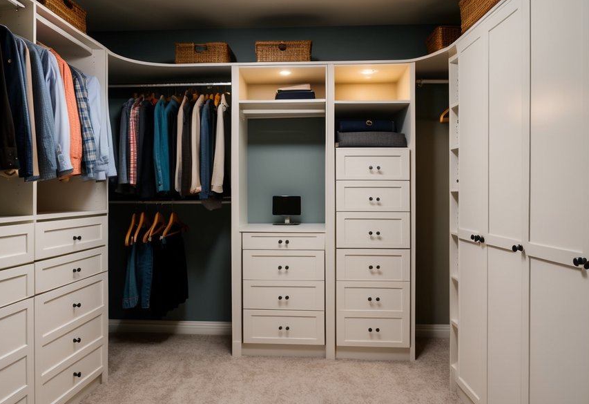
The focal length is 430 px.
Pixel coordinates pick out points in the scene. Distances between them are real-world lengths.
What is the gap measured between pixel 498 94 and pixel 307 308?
73.6 inches

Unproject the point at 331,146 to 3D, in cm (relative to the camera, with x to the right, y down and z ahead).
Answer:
(26, -40, 306)

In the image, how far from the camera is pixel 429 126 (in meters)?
3.56

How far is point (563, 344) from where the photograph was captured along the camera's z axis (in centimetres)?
156

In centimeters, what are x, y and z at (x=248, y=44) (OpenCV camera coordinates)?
(-39, -133, 352)

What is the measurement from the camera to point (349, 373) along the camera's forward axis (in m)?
2.86

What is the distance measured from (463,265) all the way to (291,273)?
1166 millimetres

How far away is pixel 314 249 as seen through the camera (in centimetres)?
309

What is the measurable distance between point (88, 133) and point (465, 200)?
2.10 meters

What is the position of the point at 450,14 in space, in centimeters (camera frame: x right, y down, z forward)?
(121, -147, 334)

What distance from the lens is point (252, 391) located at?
2571 millimetres

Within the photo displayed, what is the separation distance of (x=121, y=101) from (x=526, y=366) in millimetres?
3345

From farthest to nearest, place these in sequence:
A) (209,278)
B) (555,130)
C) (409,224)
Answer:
(209,278)
(409,224)
(555,130)

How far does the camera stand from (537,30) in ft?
5.52

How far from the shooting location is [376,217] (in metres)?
3.06

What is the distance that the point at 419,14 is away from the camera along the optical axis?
10.9ft

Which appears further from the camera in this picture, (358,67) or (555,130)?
(358,67)

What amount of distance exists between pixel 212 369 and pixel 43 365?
114 centimetres

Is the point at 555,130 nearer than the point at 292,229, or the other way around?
the point at 555,130

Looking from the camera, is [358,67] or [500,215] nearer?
[500,215]

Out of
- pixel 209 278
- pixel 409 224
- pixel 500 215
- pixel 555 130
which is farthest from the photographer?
pixel 209 278

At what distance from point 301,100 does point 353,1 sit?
0.79m

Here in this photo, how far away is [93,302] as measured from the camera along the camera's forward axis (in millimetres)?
2471
